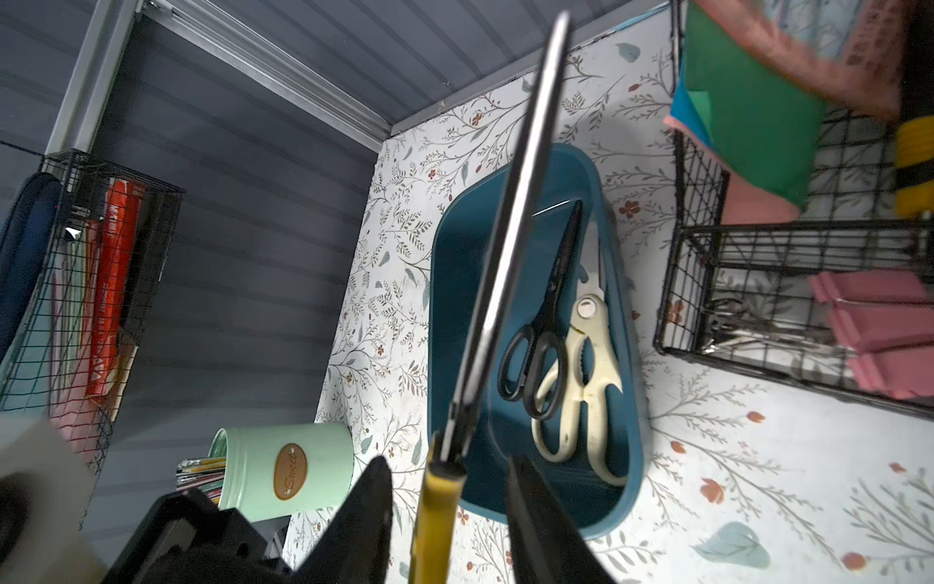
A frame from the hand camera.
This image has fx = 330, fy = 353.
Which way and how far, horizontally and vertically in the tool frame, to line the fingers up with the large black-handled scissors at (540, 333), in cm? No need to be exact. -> Move the gripper 7 cm to the right and 7 cm down.
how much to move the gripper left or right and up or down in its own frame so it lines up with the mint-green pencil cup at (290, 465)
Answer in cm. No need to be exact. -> Aligning the claw with the mint-green pencil cup at (290, 465) in the gripper frame takes 20 cm to the left and 27 cm down.
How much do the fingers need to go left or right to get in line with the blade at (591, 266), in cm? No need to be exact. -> Close to 11 cm to the right.
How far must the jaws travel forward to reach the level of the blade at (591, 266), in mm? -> Something like 177 mm.
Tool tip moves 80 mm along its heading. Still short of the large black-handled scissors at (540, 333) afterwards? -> yes
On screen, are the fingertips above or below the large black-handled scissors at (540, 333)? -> The fingertips appear below the large black-handled scissors at (540, 333) in the camera image.
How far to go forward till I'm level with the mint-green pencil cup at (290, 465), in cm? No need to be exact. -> 20 cm from the fingertips.
